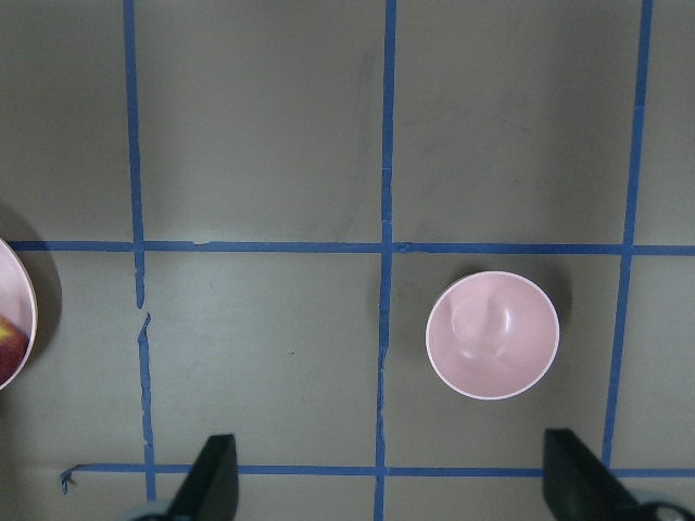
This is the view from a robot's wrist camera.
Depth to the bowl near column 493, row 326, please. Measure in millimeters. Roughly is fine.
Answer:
504
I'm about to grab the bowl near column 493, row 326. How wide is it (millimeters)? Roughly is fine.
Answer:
118
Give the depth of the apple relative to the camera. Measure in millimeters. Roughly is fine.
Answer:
495
